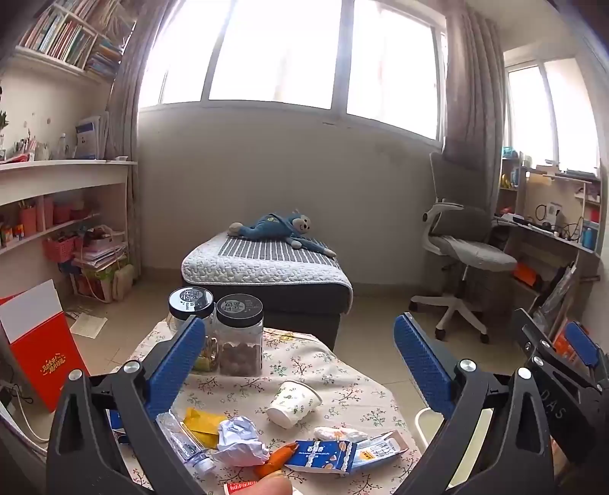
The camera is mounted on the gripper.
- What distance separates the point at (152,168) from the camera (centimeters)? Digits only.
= 111.1
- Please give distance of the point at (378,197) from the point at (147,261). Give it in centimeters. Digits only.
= 148.3
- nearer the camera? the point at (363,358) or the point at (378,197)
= point at (363,358)
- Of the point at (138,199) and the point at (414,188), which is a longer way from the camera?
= point at (414,188)
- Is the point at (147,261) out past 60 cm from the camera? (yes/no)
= Yes
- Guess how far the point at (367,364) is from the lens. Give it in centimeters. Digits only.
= 85.3
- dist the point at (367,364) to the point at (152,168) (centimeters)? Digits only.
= 150.3
